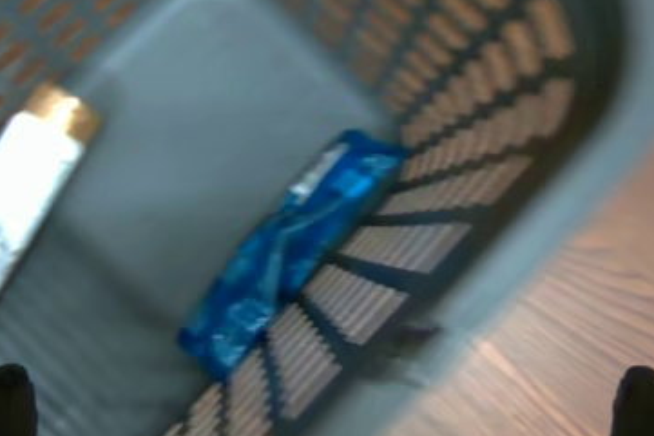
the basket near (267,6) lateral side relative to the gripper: Left
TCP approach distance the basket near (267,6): 39.1 centimetres
